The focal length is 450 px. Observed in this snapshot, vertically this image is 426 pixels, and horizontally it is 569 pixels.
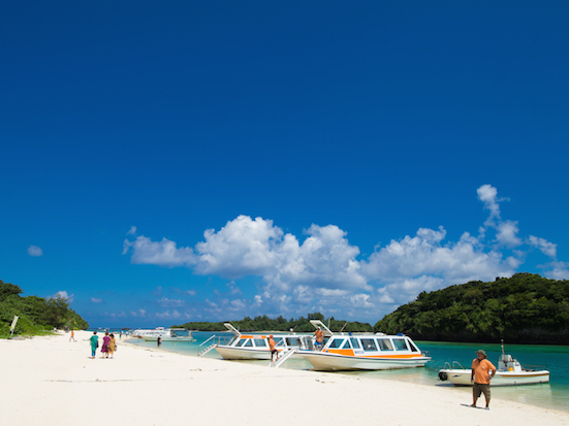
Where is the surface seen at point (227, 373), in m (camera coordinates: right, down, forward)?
(-2.53, 7.03, 19.06)

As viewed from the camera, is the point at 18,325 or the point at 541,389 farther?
the point at 18,325

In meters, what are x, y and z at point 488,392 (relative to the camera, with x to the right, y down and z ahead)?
(5.97, 5.33, 13.49)

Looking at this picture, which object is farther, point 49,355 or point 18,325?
point 18,325

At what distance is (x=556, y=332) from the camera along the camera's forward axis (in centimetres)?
7994

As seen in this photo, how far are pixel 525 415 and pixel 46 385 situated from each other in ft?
47.0

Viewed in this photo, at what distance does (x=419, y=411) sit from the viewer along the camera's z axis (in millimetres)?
12096

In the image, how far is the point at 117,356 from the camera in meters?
28.7

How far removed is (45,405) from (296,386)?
27.2 ft

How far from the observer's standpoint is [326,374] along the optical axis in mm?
21600

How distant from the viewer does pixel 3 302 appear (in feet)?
199

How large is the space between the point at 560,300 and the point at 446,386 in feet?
237

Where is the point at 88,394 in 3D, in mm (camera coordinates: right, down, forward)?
(-5490, 5075, 11916)

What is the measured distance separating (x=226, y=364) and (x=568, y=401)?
16072mm

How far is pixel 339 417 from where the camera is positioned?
10.4 m

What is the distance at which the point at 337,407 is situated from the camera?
38.1 ft

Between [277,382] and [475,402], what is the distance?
6.63 metres

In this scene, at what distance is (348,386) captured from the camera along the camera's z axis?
16.8 metres

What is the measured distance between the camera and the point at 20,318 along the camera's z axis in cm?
5446

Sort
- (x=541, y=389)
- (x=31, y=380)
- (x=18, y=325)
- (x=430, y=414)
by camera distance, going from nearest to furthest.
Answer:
(x=430, y=414)
(x=31, y=380)
(x=541, y=389)
(x=18, y=325)

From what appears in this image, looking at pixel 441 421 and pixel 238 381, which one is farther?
pixel 238 381

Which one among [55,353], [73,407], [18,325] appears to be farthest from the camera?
[18,325]

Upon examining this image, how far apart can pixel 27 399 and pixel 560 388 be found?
24216 millimetres
